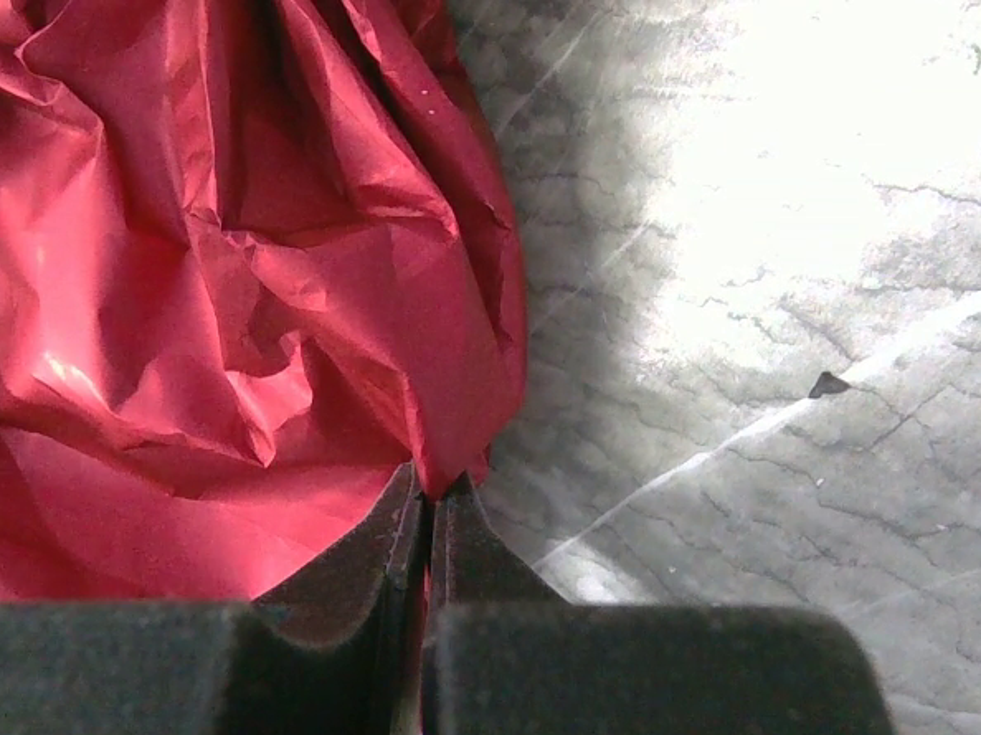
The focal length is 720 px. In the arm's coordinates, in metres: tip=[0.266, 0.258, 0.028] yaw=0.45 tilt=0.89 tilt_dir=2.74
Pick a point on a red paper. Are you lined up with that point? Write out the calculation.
Red paper: at (169, 314)
Where the gripper would land if it went straight down: (487, 460)
Gap right in the picture ≈ -0.052 m
Gap up in the picture ≈ 0.033 m
Picture right, in the arm's axes = (cos(yaw), sin(yaw)) = (cos(0.45), sin(0.45)) = (0.900, 0.435)
Picture up, in the arm's axes = (-sin(yaw), cos(yaw)) = (-0.435, 0.900)
Move = gap right * picture right + gap up * picture up = -0.052 * (0.900, 0.435) + 0.033 * (-0.435, 0.900) = (-0.061, 0.007) m
Target = tip + move = (0.266, 0.258) + (-0.061, 0.007) = (0.205, 0.265) m
Distance to move = sqrt((-0.061)^2 + 0.007^2) = 0.061 m
Lined up (within 0.02 m)? 0.061 >= 0.02, so no
